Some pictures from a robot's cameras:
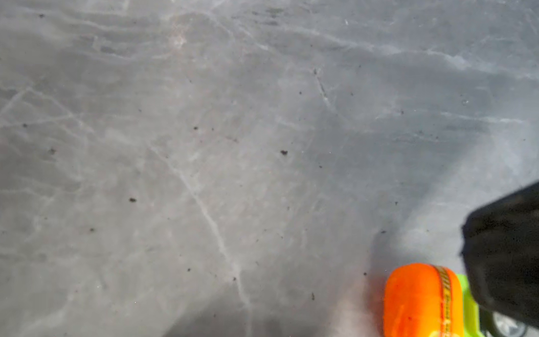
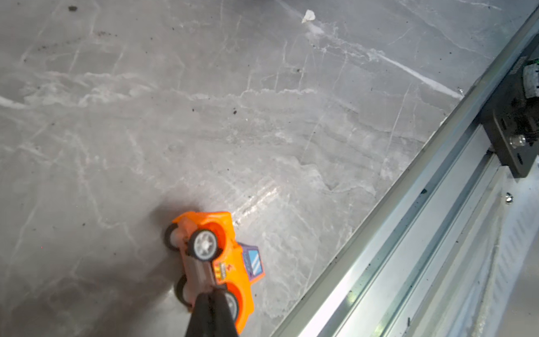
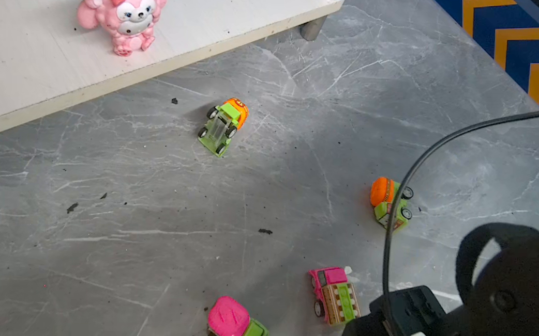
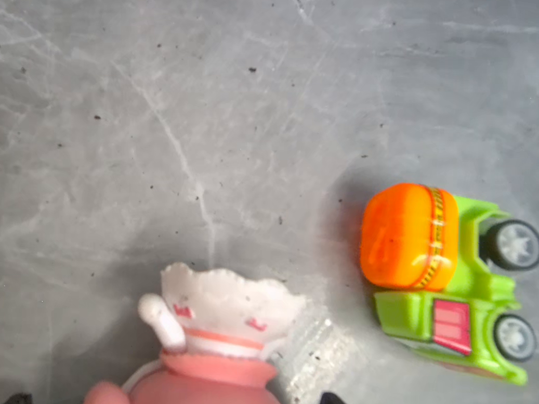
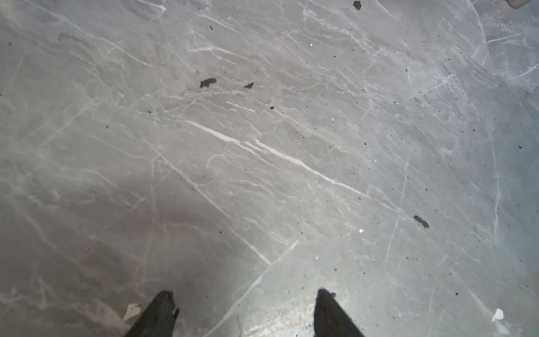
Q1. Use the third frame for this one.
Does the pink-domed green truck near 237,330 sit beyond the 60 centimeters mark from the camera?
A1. No.

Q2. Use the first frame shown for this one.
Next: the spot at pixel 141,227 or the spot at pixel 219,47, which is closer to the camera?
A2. The spot at pixel 141,227 is closer to the camera.

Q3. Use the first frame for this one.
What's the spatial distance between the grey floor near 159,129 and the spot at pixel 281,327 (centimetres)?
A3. Looks like 7.7 centimeters.

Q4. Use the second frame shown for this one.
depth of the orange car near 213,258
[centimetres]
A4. Estimated at 10.4 centimeters.

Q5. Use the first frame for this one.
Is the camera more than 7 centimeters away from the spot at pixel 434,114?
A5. Yes.

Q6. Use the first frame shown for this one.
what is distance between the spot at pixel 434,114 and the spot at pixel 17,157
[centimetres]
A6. I get 16.9 centimeters.

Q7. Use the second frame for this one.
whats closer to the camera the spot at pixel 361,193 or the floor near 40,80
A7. Should be the floor near 40,80.

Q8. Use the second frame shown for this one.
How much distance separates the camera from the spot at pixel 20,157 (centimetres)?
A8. Estimated at 9.0 centimeters.

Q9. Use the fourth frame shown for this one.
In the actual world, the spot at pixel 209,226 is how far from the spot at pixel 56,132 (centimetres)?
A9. About 5.7 centimeters, straight-line.

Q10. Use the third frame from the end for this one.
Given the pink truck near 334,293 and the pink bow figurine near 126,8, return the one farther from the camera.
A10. Looks like the pink truck.

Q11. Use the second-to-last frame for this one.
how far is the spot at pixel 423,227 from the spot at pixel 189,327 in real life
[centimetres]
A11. Just about 7.1 centimeters.

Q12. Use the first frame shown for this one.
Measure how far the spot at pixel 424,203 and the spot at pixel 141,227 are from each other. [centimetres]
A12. About 11.5 centimeters apart.

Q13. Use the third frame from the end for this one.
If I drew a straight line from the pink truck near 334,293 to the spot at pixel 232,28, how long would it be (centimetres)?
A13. Looks like 25.4 centimeters.

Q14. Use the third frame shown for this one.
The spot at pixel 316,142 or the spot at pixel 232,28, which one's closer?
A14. The spot at pixel 232,28 is closer to the camera.

